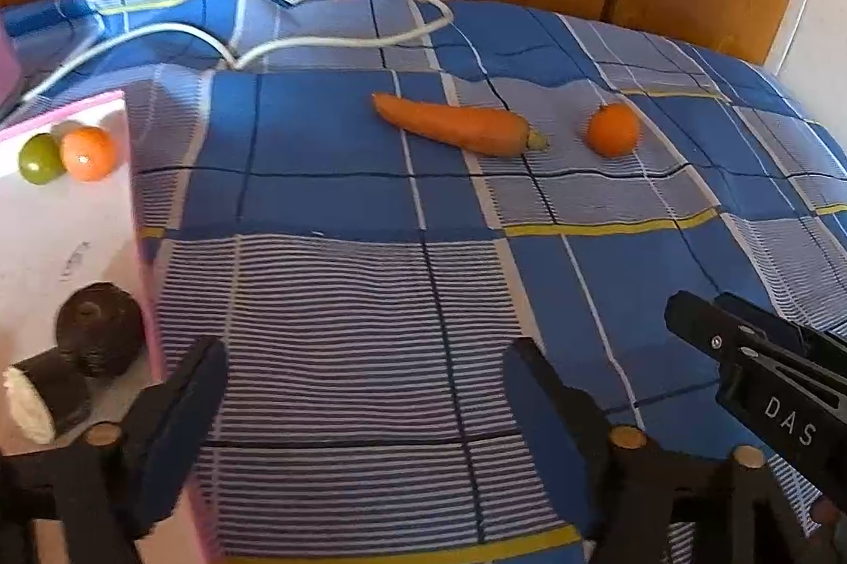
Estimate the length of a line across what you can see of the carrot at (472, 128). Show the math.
Physical size ≈ 10.8 cm
Endpoints: (381, 116), (547, 139)
Size in the image = √((547 - 381)² + (139 - 116)²) = 168 px
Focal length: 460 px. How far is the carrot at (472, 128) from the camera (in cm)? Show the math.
Distance from the camera = focal length · physical size / size in the image = 460 · 10.8 / 168 = 29.6 cm
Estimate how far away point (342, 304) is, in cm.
20.5
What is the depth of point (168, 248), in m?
0.220
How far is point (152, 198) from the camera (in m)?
0.244
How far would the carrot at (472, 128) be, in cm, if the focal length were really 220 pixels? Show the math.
Distance from the camera = focal length · physical size / size in the image = 220 · 10.8 / 168 = 14.1 cm
